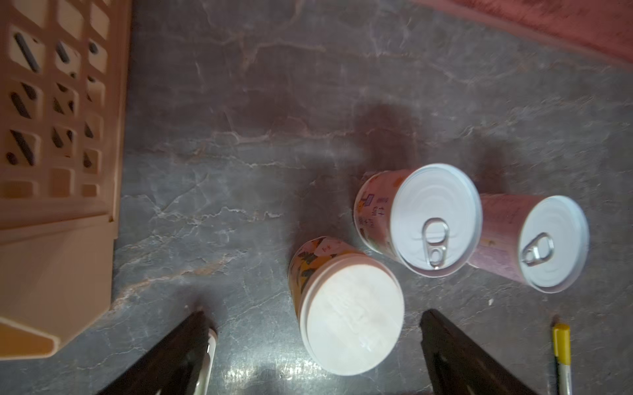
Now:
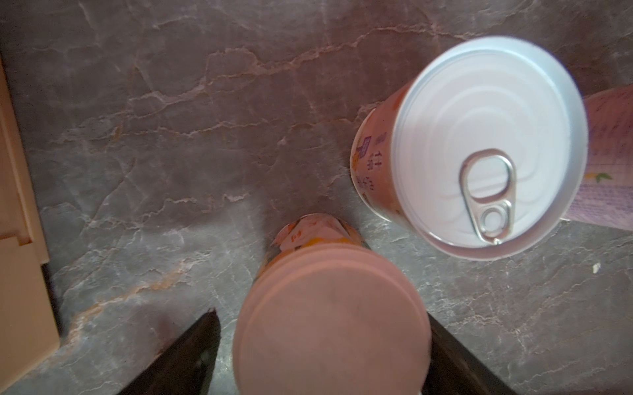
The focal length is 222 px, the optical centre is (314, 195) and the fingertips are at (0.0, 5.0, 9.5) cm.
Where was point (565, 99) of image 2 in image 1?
[474, 201]
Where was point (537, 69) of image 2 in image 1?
[462, 183]
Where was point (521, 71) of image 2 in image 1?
[454, 182]
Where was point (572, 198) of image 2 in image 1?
[473, 251]
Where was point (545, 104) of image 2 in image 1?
[465, 201]
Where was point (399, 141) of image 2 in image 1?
[396, 205]
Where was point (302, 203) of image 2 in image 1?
[318, 227]
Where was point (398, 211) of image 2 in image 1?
[388, 243]
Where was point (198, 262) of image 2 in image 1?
[236, 257]
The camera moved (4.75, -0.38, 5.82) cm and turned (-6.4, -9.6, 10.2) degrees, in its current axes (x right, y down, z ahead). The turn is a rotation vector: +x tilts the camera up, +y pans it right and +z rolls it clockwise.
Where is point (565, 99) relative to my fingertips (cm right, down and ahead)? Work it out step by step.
In image 1: (474, 201)
Lens distortion: small, but non-square pixels can throw off triangulation
Estimated depth ≈ 8.0 cm
Right of the camera ≈ 9.1 cm
Down from the camera ≈ -3.3 cm
Offset = (right, down, depth) - fingertips = (9.1, -3.3, 8.0) - (0.0, 5.0, 9.5) = (9.1, -8.3, -1.5) cm
Between the fingers? no
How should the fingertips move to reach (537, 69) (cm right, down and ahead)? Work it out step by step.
In image 1: (462, 183)
Lens distortion: small, but non-square pixels can throw off triangulation
Estimated depth ≈ 7.8 cm
Right of the camera ≈ 7.9 cm
Down from the camera ≈ -4.2 cm
Offset = (right, down, depth) - fingertips = (7.9, -4.2, 7.8) - (0.0, 5.0, 9.5) = (7.9, -9.2, -1.7) cm
Between the fingers? no
